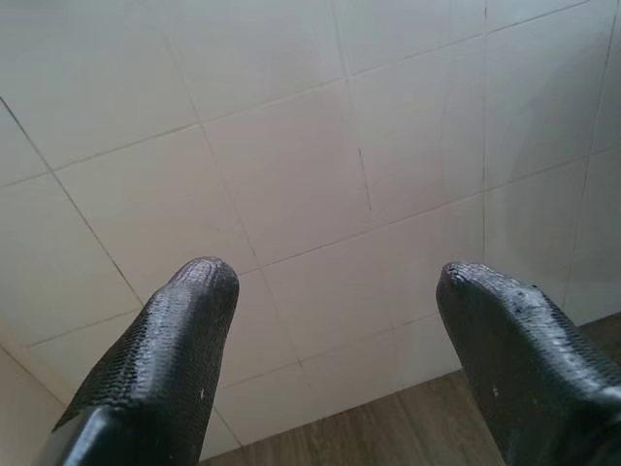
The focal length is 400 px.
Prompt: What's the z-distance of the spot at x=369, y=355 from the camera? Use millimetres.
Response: roughly 867 mm

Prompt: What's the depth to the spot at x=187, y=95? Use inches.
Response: roughly 19.0 in

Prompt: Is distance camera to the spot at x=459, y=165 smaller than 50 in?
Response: yes

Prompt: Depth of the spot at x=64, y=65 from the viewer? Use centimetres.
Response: roughly 43.8 cm

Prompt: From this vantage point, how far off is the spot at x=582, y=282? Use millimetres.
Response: roughly 888 mm

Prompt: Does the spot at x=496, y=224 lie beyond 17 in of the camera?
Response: yes

